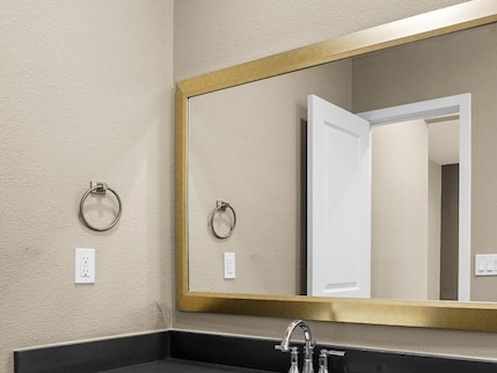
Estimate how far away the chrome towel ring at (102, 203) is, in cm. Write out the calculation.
Endpoints: (99, 181), (99, 234)
True size: about 16.7 cm
Size in pixels = 234 - 181 = 53 px
Focal length: about 580 px
Depth = focal length * true size / size in pixels = 580 * 16.7 / 53 = 182.8 cm
